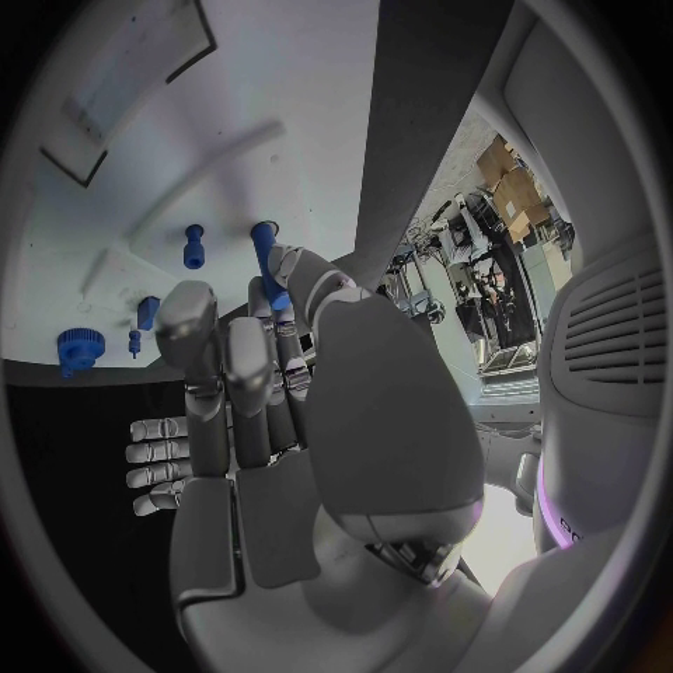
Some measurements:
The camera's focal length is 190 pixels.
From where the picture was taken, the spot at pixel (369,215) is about 18.5 cm away.
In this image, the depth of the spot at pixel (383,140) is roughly 10.5 cm.
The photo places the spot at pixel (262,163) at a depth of 8.4 cm.
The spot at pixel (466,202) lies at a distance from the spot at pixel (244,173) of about 303.4 cm.
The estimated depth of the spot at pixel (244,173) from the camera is 8.3 cm.
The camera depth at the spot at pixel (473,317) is 292.5 cm.
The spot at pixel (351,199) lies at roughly 15.1 cm from the camera.
